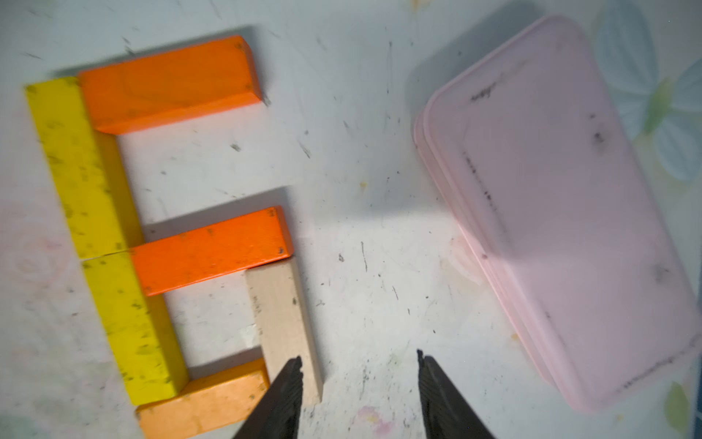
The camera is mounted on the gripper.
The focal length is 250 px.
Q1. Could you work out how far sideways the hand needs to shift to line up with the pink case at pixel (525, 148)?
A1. Just about 8.6 centimetres right.

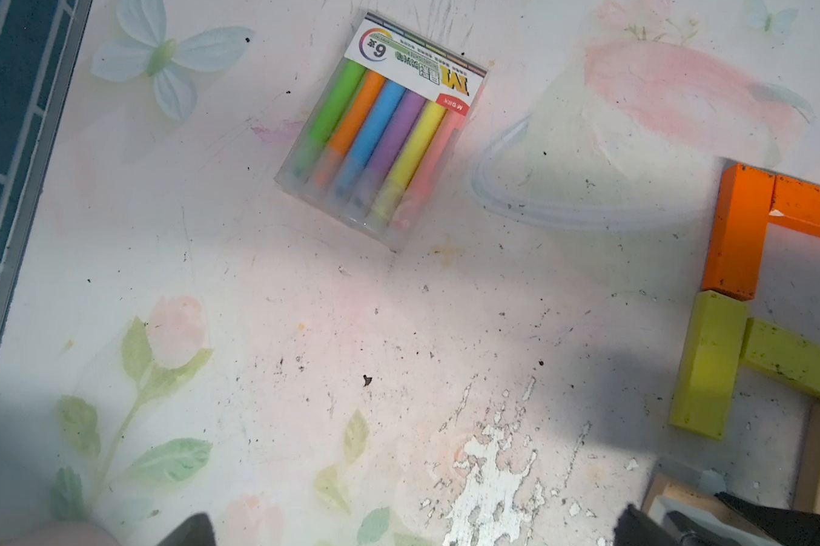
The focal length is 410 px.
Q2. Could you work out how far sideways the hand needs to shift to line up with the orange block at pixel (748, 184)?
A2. Just about 24.0 centimetres right.

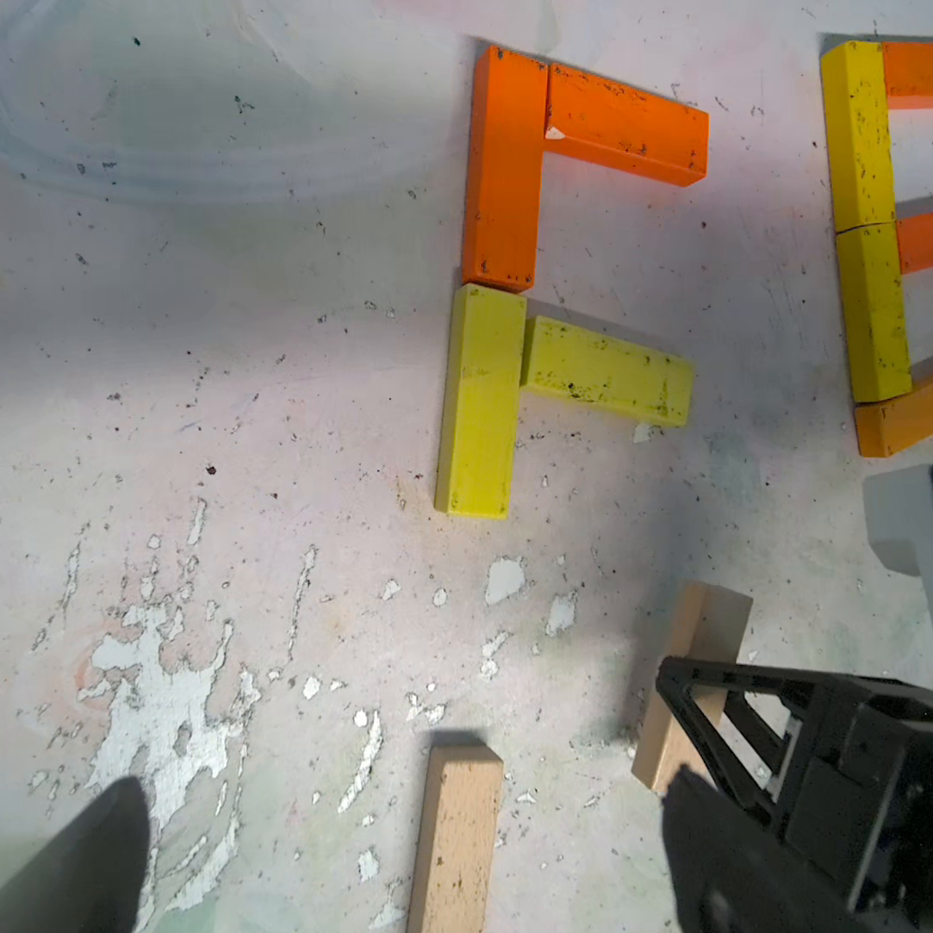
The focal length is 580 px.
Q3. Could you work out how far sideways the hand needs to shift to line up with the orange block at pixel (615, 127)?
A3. Just about 9.4 centimetres right.

